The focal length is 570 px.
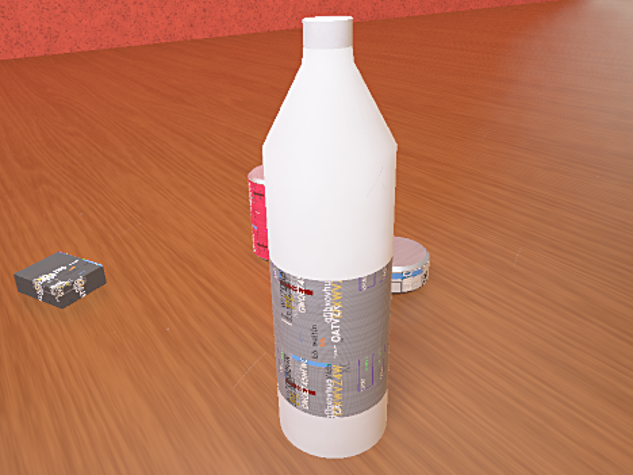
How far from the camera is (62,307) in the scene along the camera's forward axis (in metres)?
0.625

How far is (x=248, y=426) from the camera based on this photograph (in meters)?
0.464

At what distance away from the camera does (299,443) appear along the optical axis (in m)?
0.440

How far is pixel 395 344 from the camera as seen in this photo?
56.0cm

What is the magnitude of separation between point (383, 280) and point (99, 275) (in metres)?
0.410

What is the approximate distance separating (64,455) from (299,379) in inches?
7.83

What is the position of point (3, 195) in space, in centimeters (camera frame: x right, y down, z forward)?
(-53.9, -7.2, 95.1)

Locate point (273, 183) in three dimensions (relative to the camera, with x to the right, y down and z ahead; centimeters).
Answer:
(-2.7, -3.4, 35.6)

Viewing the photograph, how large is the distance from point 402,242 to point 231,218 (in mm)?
282

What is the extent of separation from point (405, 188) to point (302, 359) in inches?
22.78

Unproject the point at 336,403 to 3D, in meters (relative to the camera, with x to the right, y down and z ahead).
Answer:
(0.014, 0.119, 0.411)

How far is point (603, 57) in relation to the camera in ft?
6.639

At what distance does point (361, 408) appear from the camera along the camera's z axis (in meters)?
0.419

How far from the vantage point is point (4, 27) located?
2471mm

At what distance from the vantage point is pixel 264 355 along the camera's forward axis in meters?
0.548

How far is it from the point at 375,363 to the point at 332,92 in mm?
194

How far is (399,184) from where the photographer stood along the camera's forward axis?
95.0 centimetres

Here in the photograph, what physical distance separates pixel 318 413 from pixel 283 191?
17.1 cm
